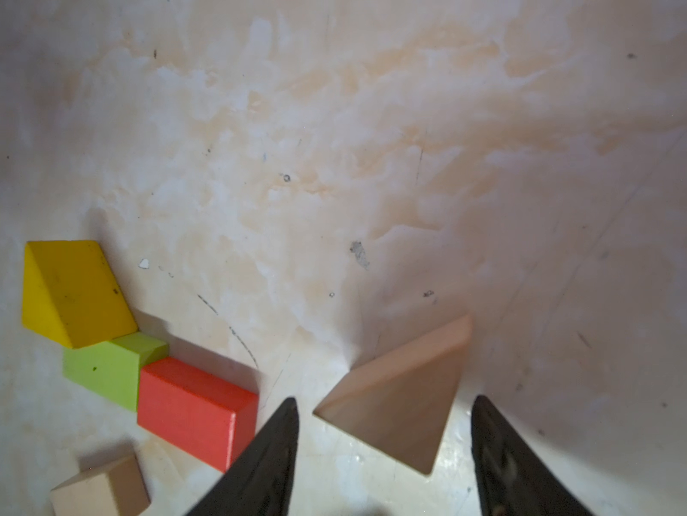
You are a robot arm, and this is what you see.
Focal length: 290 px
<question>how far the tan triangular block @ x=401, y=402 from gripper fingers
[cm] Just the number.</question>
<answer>1.7</answer>
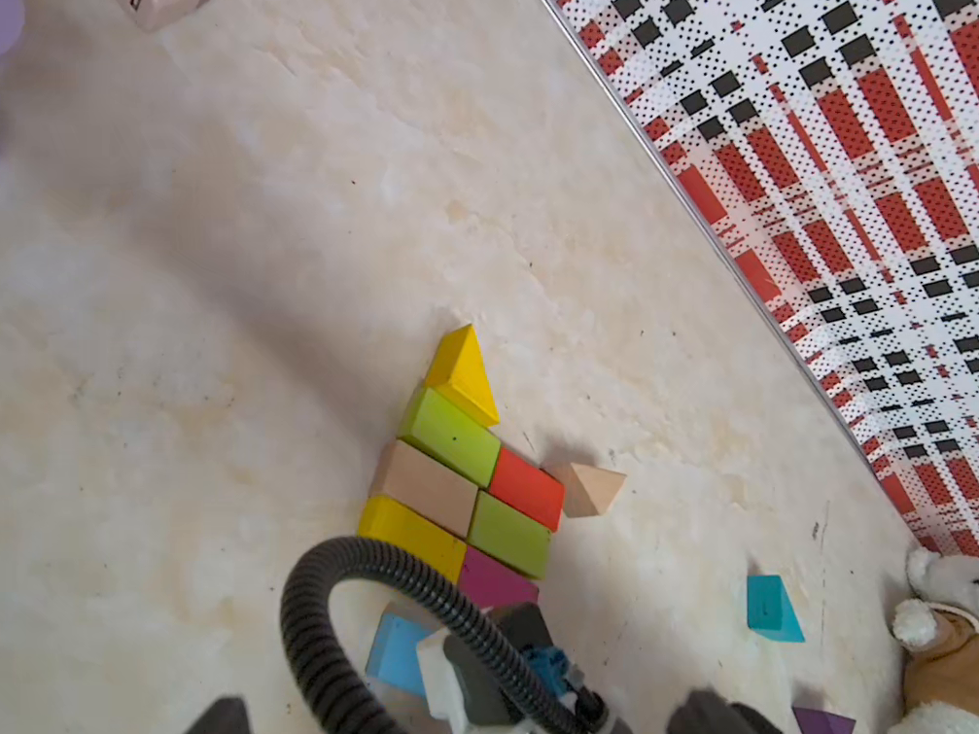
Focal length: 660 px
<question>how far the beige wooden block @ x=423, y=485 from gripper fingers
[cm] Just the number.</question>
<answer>26.0</answer>
